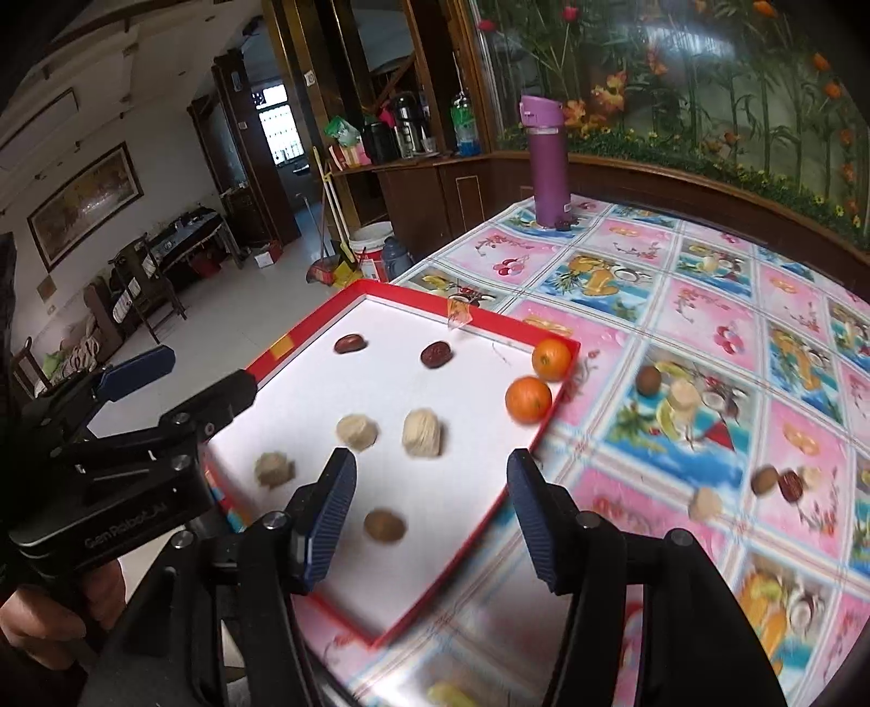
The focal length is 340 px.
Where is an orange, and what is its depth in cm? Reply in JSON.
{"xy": [527, 398], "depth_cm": 21.7}
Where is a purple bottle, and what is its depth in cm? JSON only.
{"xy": [542, 116], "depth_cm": 36.1}
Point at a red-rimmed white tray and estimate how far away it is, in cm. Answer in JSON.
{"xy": [376, 588], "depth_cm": 16.7}
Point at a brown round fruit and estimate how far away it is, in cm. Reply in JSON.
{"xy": [436, 354], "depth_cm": 28.3}
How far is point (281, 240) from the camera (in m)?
3.17
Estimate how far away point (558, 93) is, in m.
0.90
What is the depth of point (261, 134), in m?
2.49
